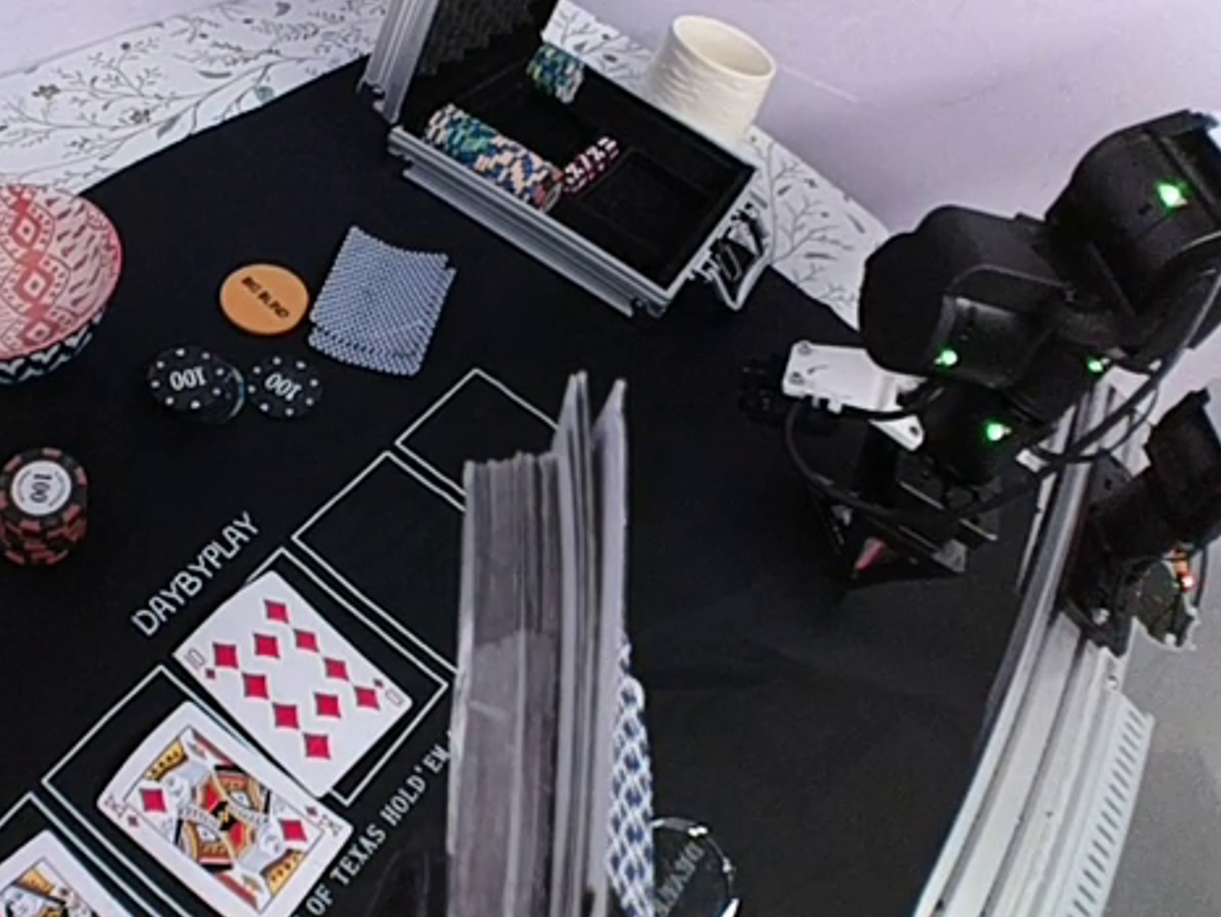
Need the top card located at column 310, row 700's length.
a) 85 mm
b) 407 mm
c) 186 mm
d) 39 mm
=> a
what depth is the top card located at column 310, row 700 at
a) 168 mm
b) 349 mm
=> b
